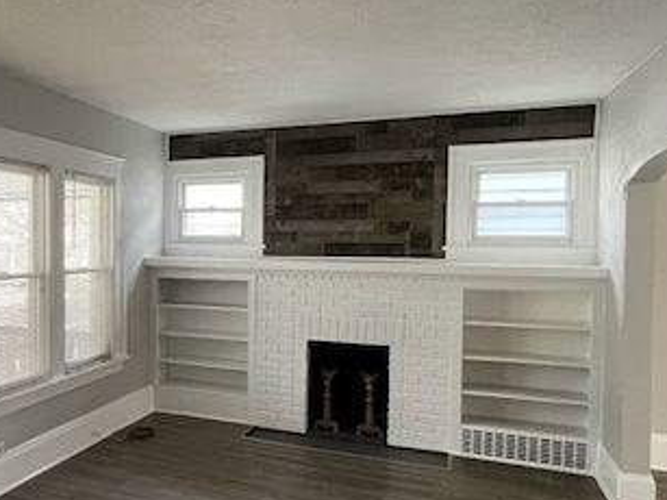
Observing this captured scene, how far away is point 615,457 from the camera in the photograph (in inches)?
151

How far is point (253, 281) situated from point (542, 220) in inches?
87.7

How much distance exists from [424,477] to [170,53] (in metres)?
3.12

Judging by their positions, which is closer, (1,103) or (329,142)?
(1,103)

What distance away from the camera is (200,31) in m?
2.66

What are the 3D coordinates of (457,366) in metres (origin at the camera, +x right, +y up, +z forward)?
(0.85, -0.86, 4.46)

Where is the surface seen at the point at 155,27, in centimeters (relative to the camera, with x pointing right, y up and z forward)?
(-84, 103, 256)

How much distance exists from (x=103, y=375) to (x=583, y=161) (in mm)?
3832

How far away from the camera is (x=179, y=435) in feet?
14.3

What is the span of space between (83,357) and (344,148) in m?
2.66

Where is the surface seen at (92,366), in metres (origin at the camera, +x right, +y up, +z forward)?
(-1.82, -0.88, 3.98)

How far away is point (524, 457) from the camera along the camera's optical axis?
4.38 metres

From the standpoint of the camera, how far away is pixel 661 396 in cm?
448

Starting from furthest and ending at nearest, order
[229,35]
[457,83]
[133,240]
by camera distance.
1. [133,240]
2. [457,83]
3. [229,35]

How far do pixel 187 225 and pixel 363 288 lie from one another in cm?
173

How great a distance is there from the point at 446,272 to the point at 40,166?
292 centimetres

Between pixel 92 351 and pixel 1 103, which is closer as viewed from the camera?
pixel 1 103

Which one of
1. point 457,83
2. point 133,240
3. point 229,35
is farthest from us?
point 133,240

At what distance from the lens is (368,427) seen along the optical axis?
15.5ft

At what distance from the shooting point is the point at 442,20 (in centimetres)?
272

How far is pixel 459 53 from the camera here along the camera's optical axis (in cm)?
321

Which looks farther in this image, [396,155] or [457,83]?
[396,155]

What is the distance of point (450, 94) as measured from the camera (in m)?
4.08
